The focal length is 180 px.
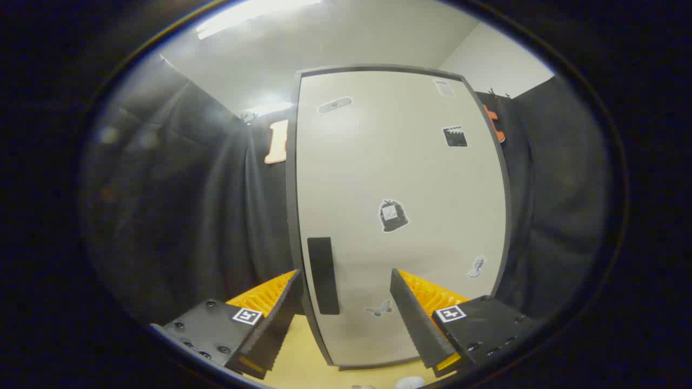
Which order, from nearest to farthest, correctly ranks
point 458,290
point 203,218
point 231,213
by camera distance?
point 458,290 < point 203,218 < point 231,213

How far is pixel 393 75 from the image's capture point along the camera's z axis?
23.2cm

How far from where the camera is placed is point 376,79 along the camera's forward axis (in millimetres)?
234

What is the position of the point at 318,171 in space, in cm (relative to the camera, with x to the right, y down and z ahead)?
(-4.3, -4.6, 23.1)

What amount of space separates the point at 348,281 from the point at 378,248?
0.068 meters

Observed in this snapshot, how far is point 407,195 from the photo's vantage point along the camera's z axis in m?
0.221

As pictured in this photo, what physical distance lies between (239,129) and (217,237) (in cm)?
66.9

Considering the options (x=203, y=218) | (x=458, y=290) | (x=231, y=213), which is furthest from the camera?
(x=231, y=213)

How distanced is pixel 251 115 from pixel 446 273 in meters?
1.302

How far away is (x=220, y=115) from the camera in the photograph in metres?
0.615

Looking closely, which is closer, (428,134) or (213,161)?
(428,134)

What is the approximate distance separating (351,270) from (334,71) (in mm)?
385

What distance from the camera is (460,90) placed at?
0.725ft

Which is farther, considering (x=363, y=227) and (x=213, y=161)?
(x=213, y=161)

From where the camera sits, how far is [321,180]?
23.0cm

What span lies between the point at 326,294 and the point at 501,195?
32.2cm

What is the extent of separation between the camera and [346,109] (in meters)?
0.233

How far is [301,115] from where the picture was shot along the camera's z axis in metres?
0.237

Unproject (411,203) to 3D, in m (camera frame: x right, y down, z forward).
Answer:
(0.079, 0.004, 0.220)

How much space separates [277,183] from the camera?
30.93 inches

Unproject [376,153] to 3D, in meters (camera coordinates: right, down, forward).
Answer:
(0.034, -0.074, 0.227)

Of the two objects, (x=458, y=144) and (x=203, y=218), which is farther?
(x=203, y=218)

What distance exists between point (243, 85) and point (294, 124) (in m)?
2.006
